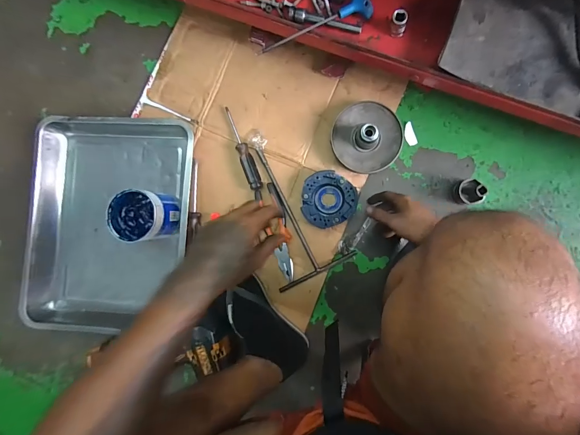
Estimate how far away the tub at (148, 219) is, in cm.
62.2
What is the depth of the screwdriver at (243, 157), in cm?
64.1
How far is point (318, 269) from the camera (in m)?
0.63
